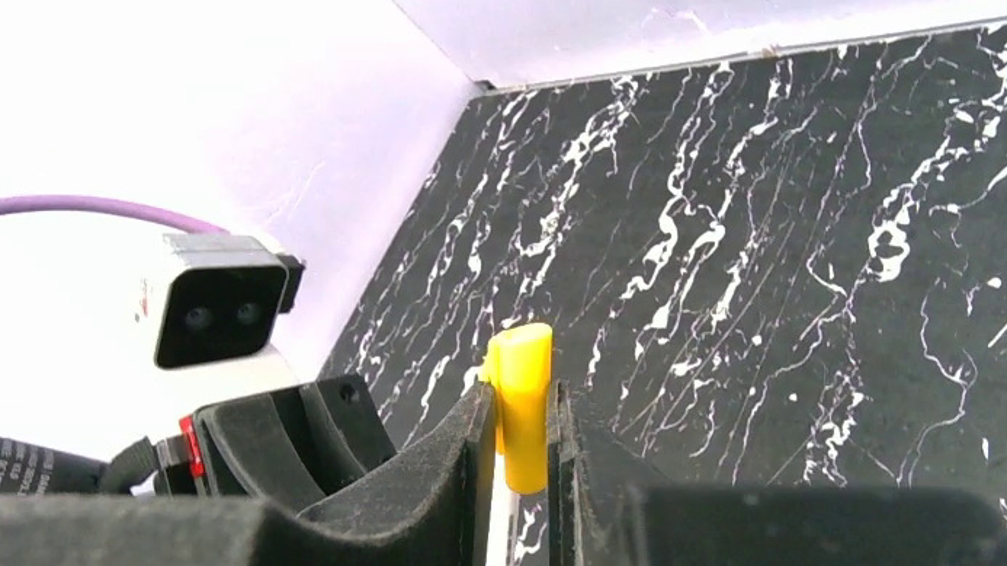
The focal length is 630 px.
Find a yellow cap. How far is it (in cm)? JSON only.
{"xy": [520, 345], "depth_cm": 13.9}
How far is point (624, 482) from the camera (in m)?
0.09
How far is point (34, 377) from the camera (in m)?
0.58
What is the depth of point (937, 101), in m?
0.42
